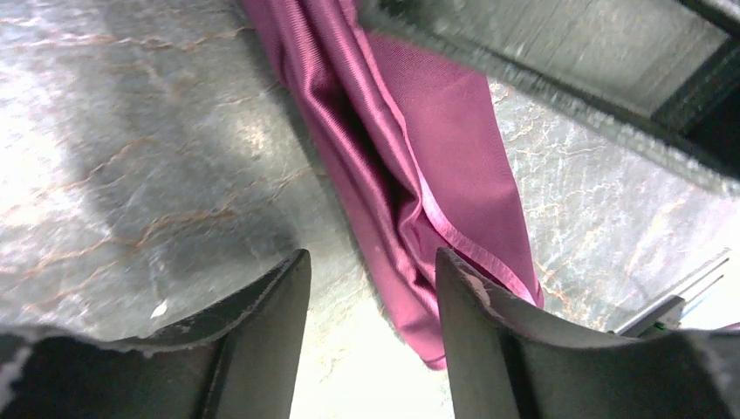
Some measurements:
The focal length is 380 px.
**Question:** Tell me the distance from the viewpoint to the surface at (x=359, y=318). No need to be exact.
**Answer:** approximately 183 millimetres

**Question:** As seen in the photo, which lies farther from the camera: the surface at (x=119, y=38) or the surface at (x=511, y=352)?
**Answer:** the surface at (x=119, y=38)

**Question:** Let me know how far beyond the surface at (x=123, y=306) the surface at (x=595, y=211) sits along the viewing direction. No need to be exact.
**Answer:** approximately 170 millimetres

